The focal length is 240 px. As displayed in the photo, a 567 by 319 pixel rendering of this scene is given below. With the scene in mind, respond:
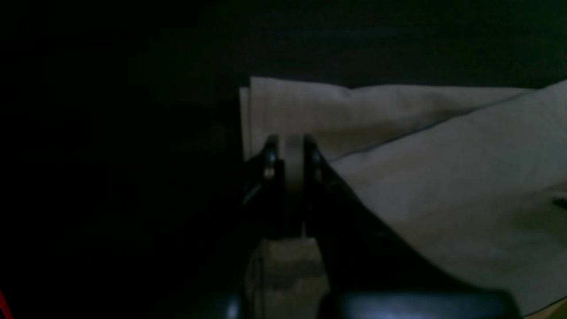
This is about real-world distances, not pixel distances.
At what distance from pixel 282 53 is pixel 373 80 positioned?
64mm

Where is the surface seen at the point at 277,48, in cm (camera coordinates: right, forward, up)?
(-0.7, 15.8, 7.5)

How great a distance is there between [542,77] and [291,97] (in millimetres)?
183

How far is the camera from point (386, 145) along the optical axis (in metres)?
0.155

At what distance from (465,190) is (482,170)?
0.056 feet

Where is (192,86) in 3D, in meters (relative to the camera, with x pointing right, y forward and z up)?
(-0.063, 0.158, 0.050)

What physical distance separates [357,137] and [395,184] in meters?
0.041

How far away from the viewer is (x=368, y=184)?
0.156 m

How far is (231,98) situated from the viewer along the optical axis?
0.160 metres

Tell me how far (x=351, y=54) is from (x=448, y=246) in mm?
153

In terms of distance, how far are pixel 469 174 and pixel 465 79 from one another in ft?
0.216

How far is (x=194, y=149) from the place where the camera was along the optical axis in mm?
164

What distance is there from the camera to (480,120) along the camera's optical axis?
16.1 cm

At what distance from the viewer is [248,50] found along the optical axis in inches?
6.17

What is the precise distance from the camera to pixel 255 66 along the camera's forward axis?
0.519 ft

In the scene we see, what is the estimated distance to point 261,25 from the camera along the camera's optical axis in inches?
6.11

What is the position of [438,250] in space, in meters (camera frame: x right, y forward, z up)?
(0.109, 0.173, -0.064)

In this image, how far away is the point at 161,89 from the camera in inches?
6.18
